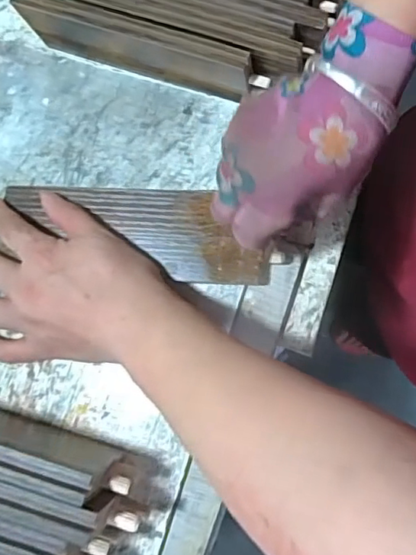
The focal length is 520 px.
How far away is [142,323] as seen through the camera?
31.3 cm

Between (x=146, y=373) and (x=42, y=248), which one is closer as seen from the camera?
(x=146, y=373)

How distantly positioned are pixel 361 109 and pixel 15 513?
27.6 centimetres

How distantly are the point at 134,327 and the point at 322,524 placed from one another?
155mm

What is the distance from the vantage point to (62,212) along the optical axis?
0.369 meters

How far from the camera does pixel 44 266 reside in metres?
0.352

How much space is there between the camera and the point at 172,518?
369 mm

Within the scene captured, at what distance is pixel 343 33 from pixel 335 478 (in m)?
0.213

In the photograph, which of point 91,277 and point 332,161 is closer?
point 332,161

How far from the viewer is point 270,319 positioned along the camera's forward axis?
14.71 inches

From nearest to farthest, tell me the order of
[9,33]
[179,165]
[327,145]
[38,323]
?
[327,145], [38,323], [179,165], [9,33]

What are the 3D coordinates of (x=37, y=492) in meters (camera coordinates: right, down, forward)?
(-0.084, 0.105, 0.317)

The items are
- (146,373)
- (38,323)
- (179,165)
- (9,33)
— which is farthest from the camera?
(9,33)

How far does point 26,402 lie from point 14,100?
226mm

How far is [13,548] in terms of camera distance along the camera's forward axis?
315mm

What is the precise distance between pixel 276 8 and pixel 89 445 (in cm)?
32.2

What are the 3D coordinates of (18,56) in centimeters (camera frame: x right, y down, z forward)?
(-15.5, -18.6, 43.0)

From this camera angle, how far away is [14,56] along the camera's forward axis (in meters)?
0.430

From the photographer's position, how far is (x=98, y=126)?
0.409 metres

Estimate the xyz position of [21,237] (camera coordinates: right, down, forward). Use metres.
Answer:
(-0.118, -0.031, 0.364)

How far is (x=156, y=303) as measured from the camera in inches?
12.36

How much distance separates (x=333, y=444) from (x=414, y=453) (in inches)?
1.20

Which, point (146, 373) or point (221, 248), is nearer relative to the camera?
point (146, 373)
